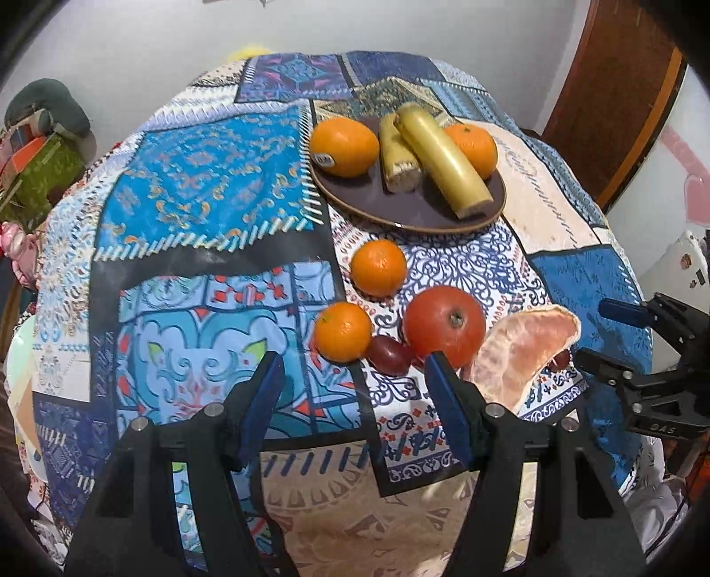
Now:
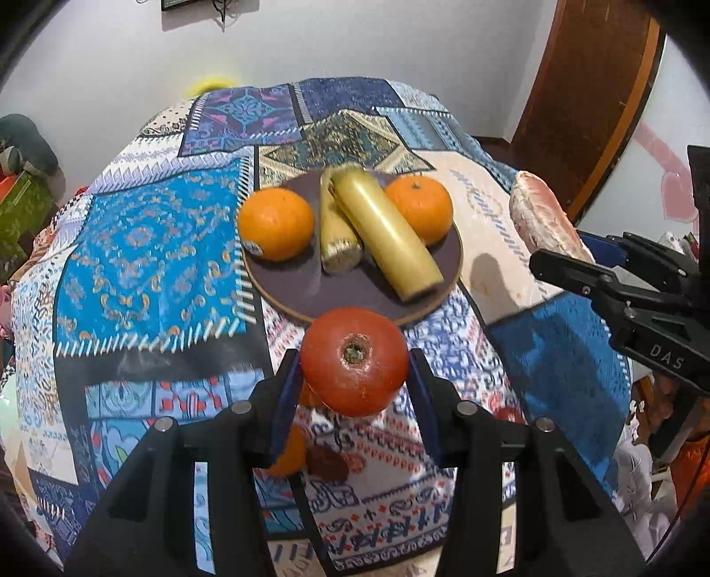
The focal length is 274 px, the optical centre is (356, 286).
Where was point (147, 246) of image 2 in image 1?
[208, 165]
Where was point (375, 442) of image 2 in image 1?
hidden
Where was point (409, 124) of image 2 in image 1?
[451, 96]
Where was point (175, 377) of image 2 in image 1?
[232, 272]
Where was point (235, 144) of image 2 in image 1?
[290, 96]
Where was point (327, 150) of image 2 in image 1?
[379, 106]
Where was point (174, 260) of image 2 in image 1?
[238, 175]
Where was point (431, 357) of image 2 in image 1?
[483, 269]
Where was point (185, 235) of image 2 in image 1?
[248, 158]
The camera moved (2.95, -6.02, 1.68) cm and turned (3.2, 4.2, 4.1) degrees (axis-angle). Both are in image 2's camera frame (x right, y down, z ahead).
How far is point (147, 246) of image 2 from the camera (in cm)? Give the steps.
In image 1: (208, 165)
Lens distortion: too large to triangulate
Estimated depth ≈ 21.1 cm
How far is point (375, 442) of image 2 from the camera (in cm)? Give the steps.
In image 1: hidden, so can't triangulate
Estimated depth ≈ 15.3 cm
